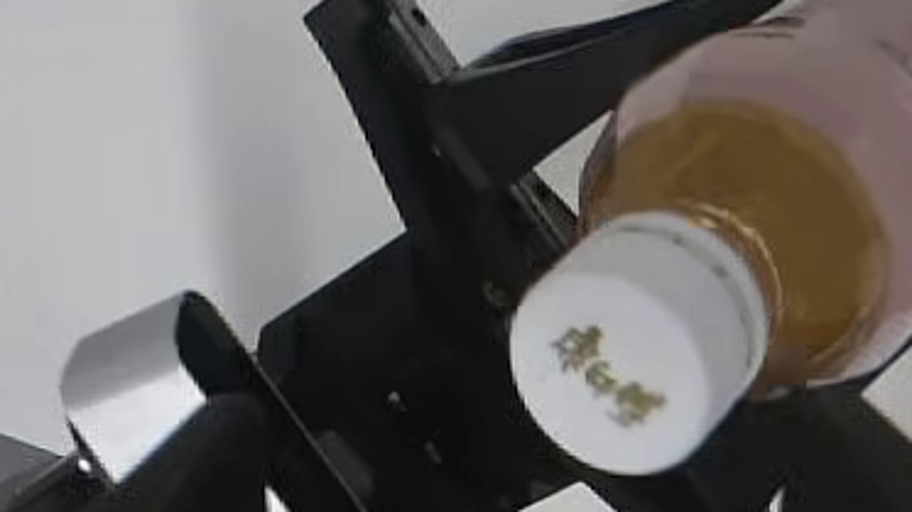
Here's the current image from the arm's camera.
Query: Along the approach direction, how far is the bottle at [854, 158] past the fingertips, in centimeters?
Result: About 4.4 cm
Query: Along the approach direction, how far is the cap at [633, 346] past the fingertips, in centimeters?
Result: About 1.1 cm
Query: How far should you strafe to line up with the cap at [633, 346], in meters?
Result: 0.012 m to the right
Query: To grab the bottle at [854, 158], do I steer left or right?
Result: Right
